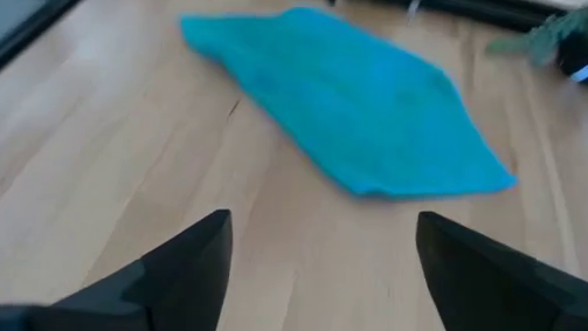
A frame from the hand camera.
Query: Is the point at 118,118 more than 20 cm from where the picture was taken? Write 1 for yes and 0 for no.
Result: 1
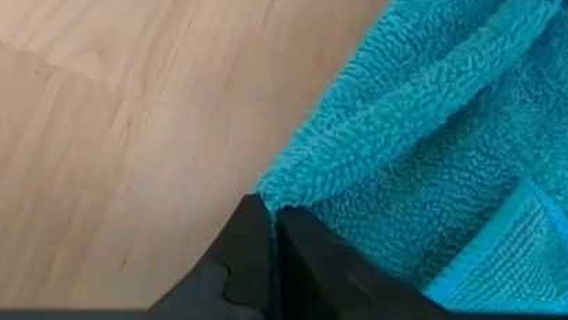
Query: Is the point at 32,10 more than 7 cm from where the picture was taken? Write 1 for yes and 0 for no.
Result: 1
